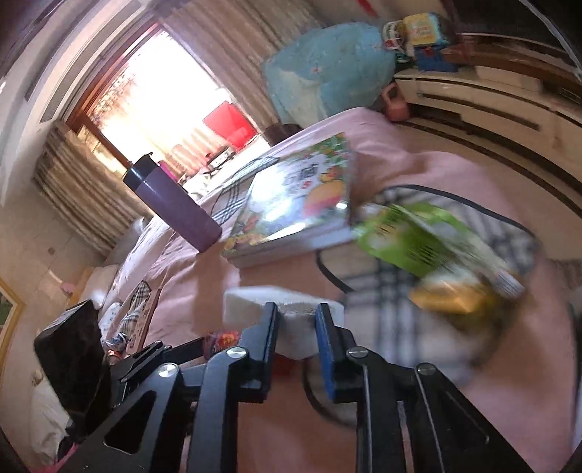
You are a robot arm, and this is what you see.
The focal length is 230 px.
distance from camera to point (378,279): 0.152 m.
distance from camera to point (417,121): 1.065 m.
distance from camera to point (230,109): 2.722 m.
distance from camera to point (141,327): 0.346 m.
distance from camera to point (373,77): 1.026 m.
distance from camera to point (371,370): 0.063 m.
